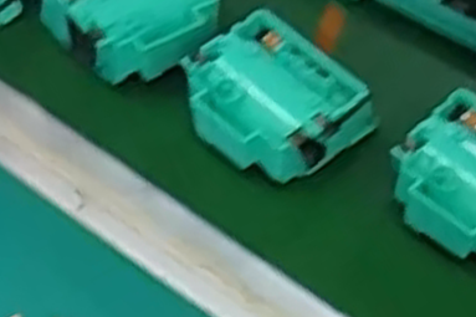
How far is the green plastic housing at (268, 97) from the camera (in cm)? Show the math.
Edges: (200, 48), (338, 157)
Real size: about 8.6 cm
Apparent size = sqrt((338 - 200)^2 + (157 - 48)^2) = 176 px
Focal length: about 980 px
Depth = focal length * real size / apparent size = 980 * 8.6 / 176 = 47.9 cm
